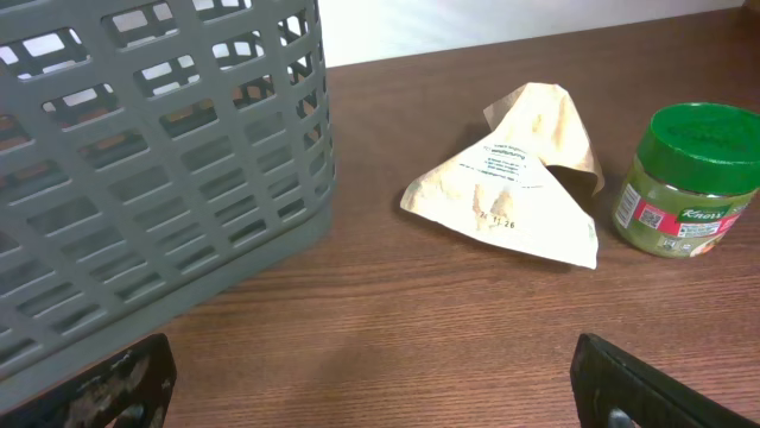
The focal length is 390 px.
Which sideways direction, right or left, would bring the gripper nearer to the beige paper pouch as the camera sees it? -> Right
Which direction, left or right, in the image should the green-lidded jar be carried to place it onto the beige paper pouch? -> Left
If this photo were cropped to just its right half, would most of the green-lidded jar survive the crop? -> Yes
